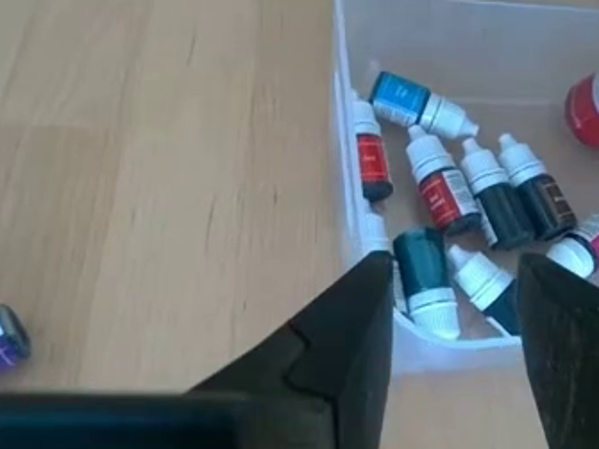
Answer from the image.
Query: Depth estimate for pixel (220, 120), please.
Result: 25.0 centimetres
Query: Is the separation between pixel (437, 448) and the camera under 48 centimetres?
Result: Yes
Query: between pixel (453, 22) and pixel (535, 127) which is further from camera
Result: Pixel (535, 127)
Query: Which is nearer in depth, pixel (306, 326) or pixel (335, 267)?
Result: Pixel (306, 326)
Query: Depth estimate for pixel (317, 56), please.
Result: 26.8 centimetres
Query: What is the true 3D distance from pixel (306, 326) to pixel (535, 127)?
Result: 22.4 centimetres
